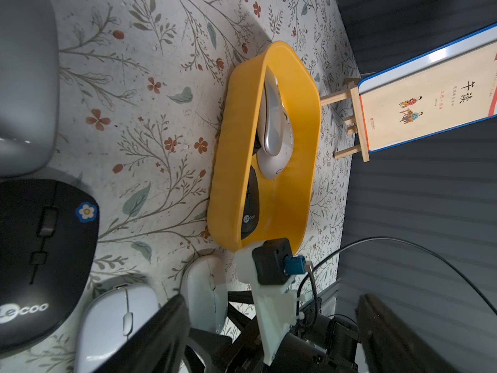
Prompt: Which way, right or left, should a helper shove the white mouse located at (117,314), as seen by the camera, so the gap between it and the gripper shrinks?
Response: right

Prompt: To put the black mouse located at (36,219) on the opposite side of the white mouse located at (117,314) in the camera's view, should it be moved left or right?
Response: right

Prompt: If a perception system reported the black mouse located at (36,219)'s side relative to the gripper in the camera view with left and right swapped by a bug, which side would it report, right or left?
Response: right

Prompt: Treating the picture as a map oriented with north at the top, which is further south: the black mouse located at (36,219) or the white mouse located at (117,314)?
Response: the white mouse

